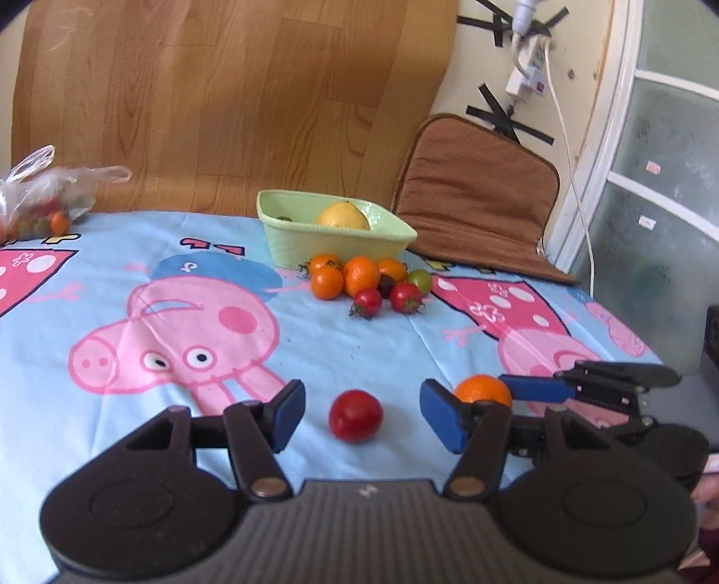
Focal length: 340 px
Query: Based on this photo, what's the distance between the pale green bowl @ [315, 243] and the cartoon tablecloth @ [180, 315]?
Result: 14.4 centimetres
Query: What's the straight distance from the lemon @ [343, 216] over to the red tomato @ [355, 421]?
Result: 25.5 centimetres
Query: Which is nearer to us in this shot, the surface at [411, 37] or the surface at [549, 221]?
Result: the surface at [411, 37]
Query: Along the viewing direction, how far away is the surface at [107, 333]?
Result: 18.8 centimetres
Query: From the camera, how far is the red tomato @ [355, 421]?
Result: 16.9 centimetres
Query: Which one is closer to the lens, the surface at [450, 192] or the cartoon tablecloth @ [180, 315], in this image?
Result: the cartoon tablecloth @ [180, 315]
